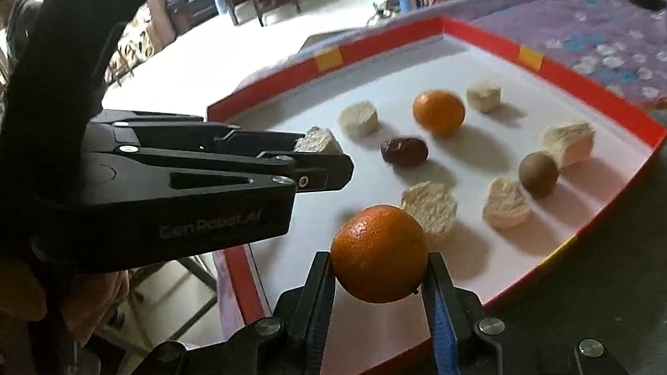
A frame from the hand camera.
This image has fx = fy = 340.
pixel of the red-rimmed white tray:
(657,132)
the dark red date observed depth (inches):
8
